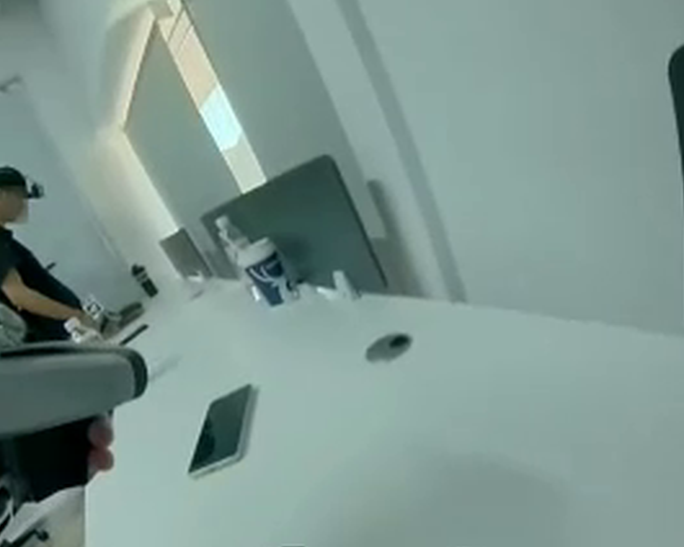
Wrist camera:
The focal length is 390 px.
1. distance camera the point at [220, 81]
[meters] A rough figure will do. Number only.
1.17
2. distance camera the point at [316, 457]
[meters] A rough figure will do. Number only.
0.36
3. distance camera the point at [300, 70]
[meters] A rough figure will do. Number only.
0.88
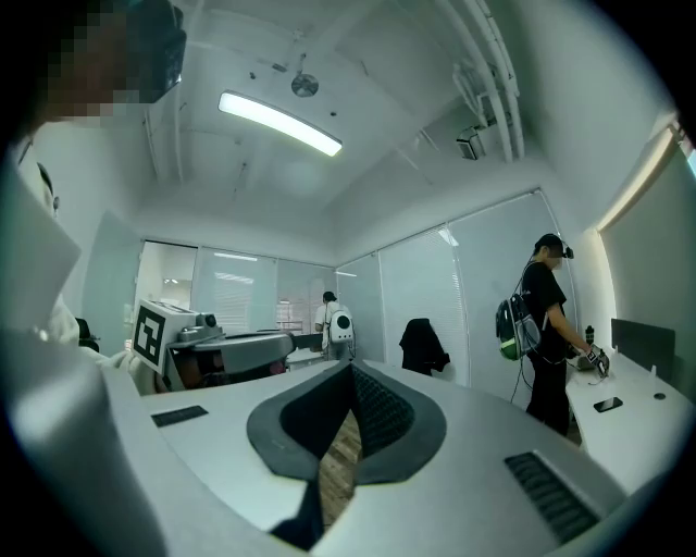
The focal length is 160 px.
4. distance camera the point at [206, 227]
[meters] A rough figure will do. Number only.
2.20
5. distance camera the point at [239, 295]
[meters] A rough figure will do. Number only.
2.37
6. distance camera the point at [487, 273]
[meters] A rough figure will do. Number only.
1.48
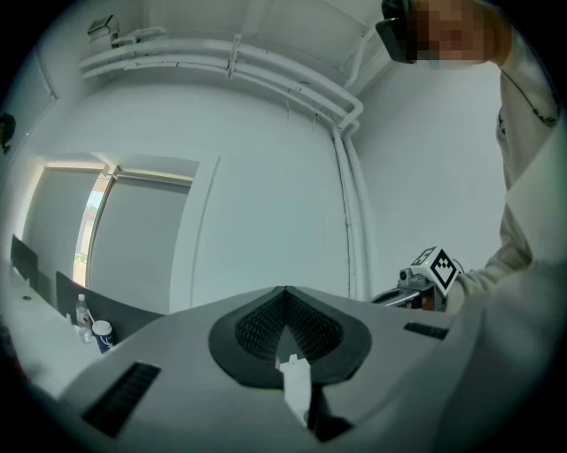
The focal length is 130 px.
7. distance camera the point at [282, 281]
[meters] A rough figure will do. Number only.
0.69
8. distance camera the point at [298, 281]
[meters] A rough figure will do. Number only.
0.73
9. distance camera the point at [200, 223]
[meters] A rough figure will do. Number only.
0.60
